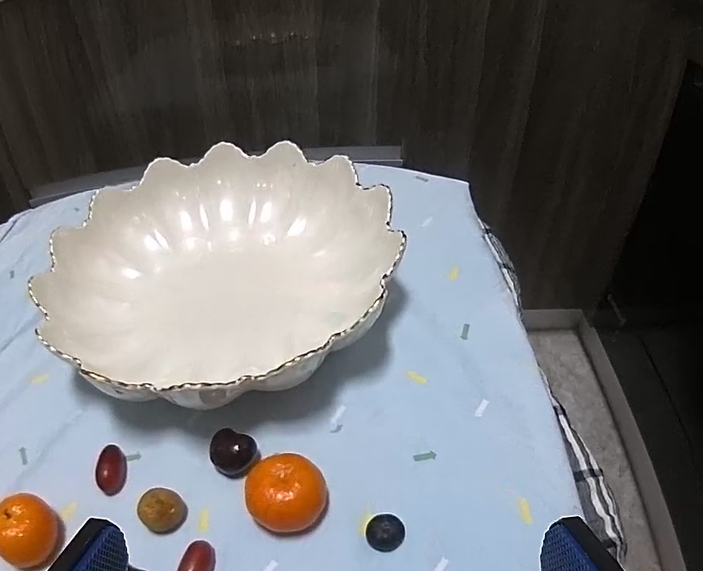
**How far is the blueberry at (x=383, y=530) from me, looking through this camera? Answer in cm. Number only.**
25

**Which one is closer up, point (x=695, y=238) or the white bowl at (x=213, y=279)?**
white bowl at (x=213, y=279)

**which one closer to camera, point (x=661, y=24) or point (x=664, y=329)?**
point (x=661, y=24)

**What's the z-distance of point (x=296, y=192) from the camera? Answer in cm. Number only.**
46

**Work out how far point (x=547, y=111) is from the camera's viewpoint. Answer in cm. Number only.**
67

